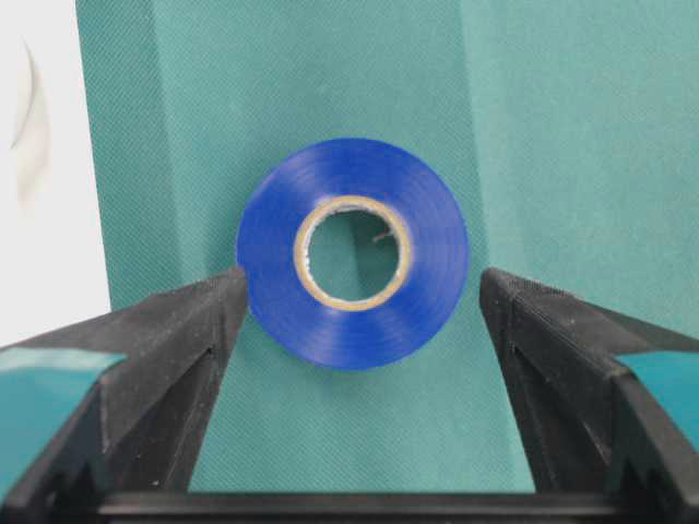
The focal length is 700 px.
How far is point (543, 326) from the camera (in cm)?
12.4
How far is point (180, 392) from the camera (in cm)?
13.8
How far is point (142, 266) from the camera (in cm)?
24.0
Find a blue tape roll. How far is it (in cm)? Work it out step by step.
Pixel: (367, 333)
Edge pixels: (323, 142), (385, 364)
Span in the image = sqrt((385 - 323)^2 + (364 - 142)^2) = 230 px
True span ≈ 7.4 cm
Depth = focal length * true span / span in the image = 700 * 7.4 / 230 = 22.5 cm
